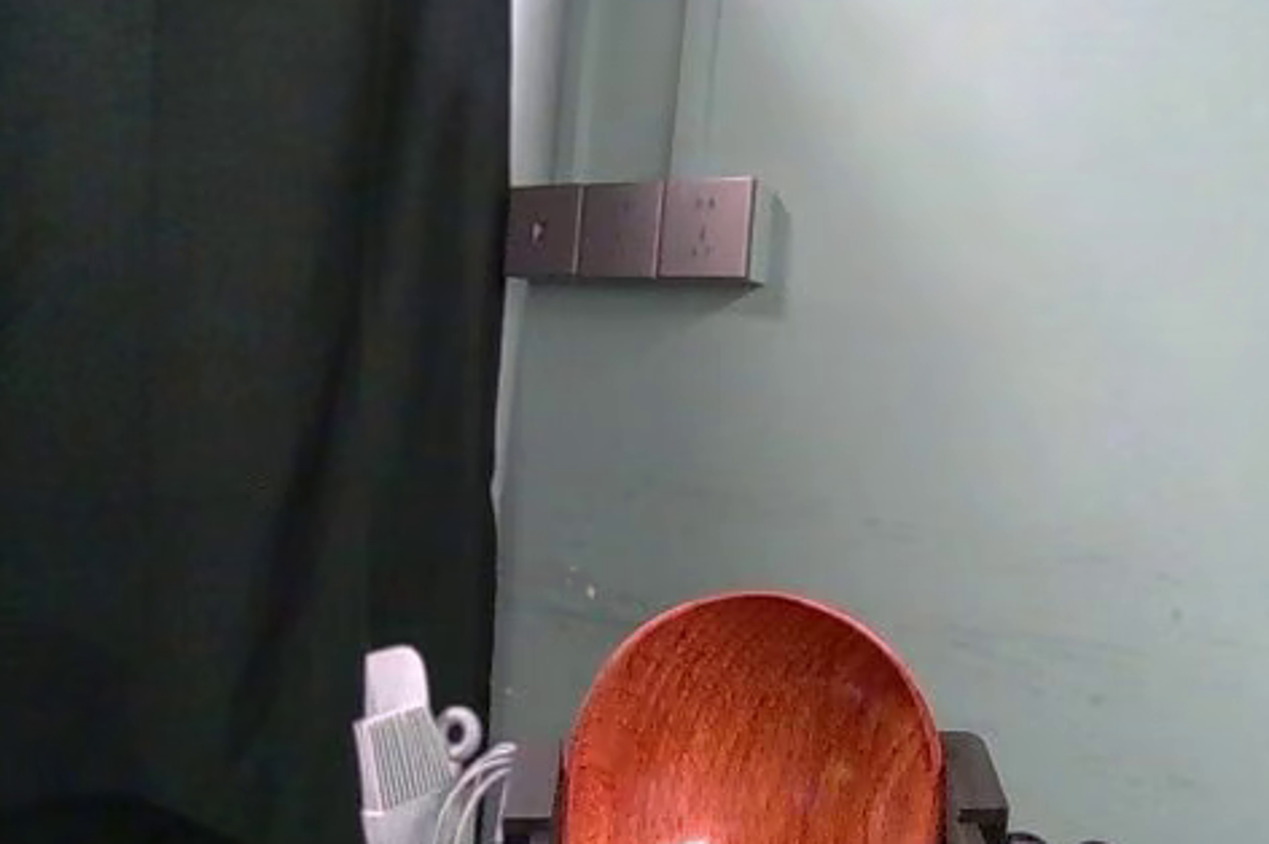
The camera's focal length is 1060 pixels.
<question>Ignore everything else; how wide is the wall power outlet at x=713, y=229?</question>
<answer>About 9.3 centimetres.</answer>
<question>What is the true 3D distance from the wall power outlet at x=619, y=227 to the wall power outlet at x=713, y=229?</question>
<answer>About 9.4 centimetres.</answer>
